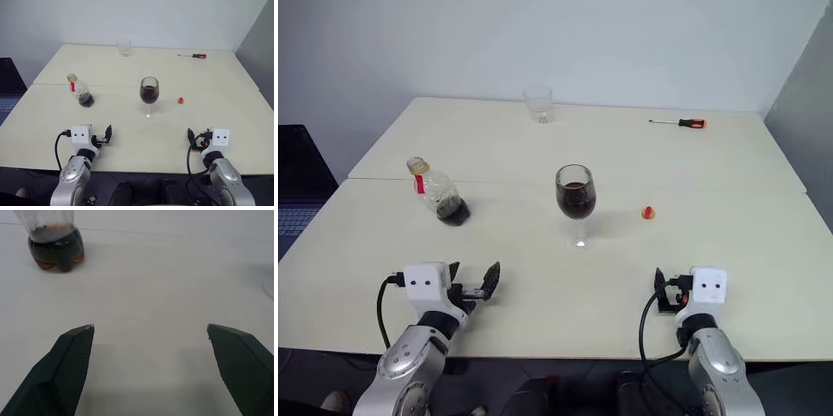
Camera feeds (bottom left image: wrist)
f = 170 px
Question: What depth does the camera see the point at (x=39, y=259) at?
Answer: I'd estimate 7.4 inches.

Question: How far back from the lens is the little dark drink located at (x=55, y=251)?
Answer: I'd say 7.1 inches.

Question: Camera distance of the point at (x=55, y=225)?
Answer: Around 7.1 inches.

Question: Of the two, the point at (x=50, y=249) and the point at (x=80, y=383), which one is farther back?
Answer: The point at (x=50, y=249) lies farther out.

